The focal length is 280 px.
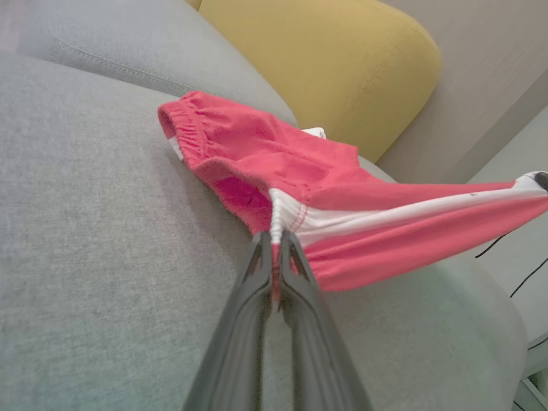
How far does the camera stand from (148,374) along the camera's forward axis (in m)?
0.107

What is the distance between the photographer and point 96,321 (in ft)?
0.362

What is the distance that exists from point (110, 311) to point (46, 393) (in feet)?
0.112

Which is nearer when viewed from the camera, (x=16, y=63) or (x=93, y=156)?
(x=93, y=156)

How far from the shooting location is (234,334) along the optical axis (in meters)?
0.063

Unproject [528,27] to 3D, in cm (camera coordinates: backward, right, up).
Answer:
(-68.5, 64.6, 45.4)

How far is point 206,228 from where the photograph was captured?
17.9cm

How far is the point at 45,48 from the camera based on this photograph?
399mm

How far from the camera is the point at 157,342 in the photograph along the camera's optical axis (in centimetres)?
11.7

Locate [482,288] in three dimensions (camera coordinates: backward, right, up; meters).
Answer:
(-0.392, 0.304, -0.121)

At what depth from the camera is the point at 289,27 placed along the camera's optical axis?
0.886 metres

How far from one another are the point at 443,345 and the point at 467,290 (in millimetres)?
158

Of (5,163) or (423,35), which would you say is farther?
(423,35)

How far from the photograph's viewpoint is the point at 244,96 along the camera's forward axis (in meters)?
0.602

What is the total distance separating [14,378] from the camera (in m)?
0.085

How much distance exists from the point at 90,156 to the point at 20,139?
3.6 cm

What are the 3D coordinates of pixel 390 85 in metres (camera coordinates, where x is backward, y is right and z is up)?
(-0.707, 0.294, 0.302)

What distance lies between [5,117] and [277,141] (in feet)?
0.586

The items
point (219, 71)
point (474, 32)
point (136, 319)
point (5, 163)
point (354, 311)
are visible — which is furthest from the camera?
point (474, 32)

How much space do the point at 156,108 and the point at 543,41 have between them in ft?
3.028

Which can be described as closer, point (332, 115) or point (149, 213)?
point (149, 213)

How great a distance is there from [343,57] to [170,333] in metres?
0.786

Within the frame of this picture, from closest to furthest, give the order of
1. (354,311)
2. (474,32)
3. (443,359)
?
(354,311) → (443,359) → (474,32)
